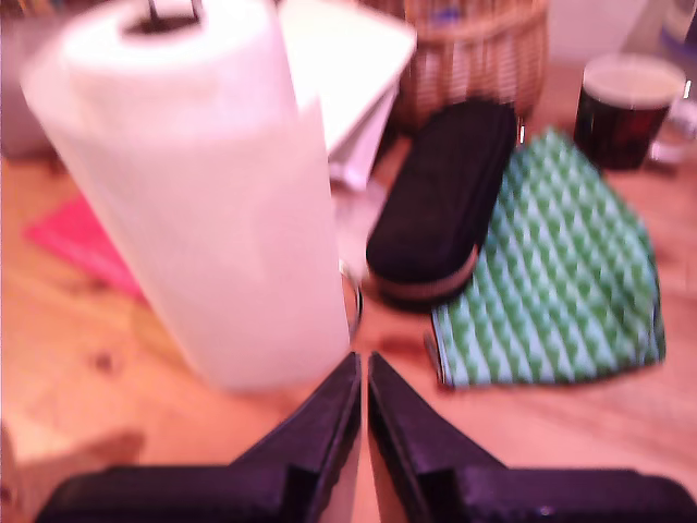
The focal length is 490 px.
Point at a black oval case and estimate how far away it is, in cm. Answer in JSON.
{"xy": [441, 207], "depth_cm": 36.0}
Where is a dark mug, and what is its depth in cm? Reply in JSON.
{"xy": [631, 109], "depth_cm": 41.4}
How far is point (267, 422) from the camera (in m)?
0.317
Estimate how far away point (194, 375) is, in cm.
34.6
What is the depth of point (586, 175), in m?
0.380
